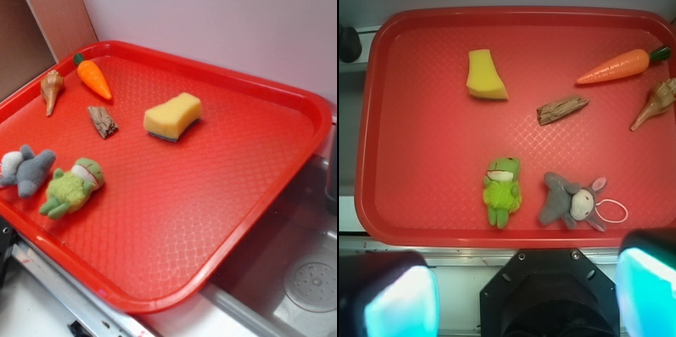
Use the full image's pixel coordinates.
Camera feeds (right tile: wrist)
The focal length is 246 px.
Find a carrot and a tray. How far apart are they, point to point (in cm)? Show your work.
Carrot: at (616, 66), depth ≈ 29.4 cm
Tray: at (385, 209), depth ≈ 28.7 cm
Offset in the image plane ≈ 32.9 cm
Depth offset = 29.4 - 28.7 = 0.7 cm
Total distance = √(offset in the image plane² + depth offset²) = √(32.9² + 0.7²) = 32.9 cm
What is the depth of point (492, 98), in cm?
30.1
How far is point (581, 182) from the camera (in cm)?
29.1
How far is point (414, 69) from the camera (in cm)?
30.7
